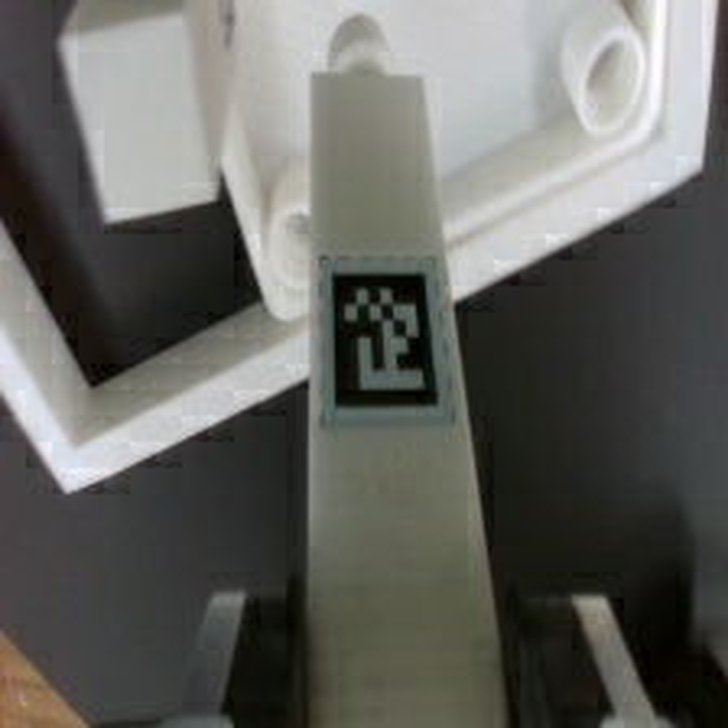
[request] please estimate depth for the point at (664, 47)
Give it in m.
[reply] ~0.25 m
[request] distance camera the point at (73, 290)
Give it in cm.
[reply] ~31 cm
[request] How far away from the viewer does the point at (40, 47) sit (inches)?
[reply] ~10 in
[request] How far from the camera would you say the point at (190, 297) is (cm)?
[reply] ~32 cm
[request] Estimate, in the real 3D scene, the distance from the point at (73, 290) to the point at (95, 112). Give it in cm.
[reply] ~21 cm
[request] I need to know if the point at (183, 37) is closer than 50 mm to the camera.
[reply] no
